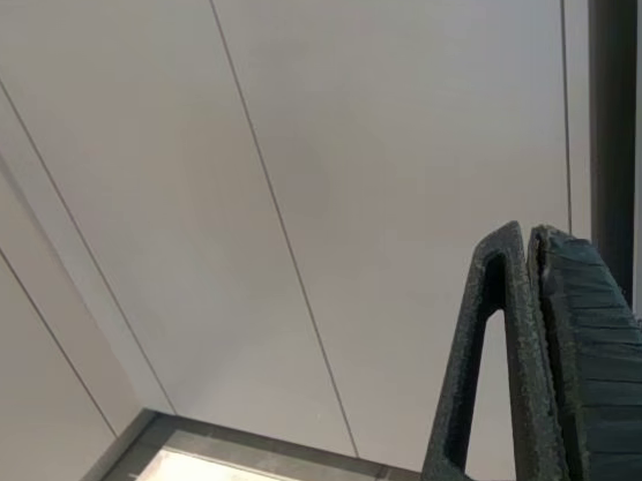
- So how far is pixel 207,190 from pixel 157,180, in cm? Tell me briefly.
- The Euclidean distance from pixel 207,190 to pixel 157,180 measures 6.2cm.
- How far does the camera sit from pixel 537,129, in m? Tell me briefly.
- The camera is separated from pixel 537,129 by 0.590m.
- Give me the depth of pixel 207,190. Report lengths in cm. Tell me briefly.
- The depth of pixel 207,190 is 82.6cm.
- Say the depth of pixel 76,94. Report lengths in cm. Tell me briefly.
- Pixel 76,94 lies at roughly 83.3cm from the camera.
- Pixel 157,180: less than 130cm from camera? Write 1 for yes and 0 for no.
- 1
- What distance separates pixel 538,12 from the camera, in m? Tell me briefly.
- The z-distance from the camera to pixel 538,12 is 0.536m.
